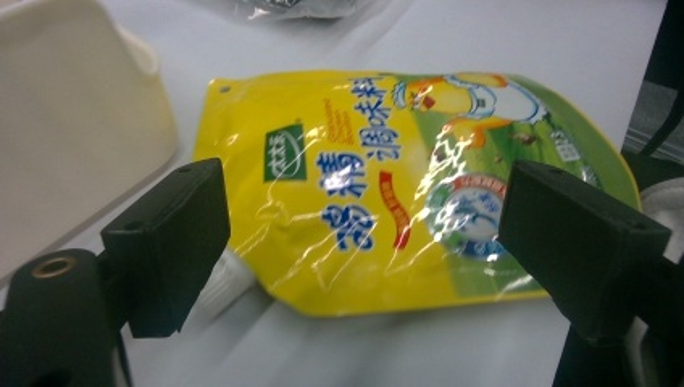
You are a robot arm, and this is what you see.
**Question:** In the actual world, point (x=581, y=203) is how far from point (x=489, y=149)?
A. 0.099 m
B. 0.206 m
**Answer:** A

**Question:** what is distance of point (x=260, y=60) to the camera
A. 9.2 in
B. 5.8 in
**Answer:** A

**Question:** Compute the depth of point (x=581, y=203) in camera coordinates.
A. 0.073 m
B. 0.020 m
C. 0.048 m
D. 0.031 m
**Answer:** A

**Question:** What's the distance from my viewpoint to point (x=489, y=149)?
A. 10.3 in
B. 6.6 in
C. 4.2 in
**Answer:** B

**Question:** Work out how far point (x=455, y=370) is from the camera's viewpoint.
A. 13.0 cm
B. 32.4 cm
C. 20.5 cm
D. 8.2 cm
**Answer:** A

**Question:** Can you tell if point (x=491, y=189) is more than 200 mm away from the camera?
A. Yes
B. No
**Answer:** B

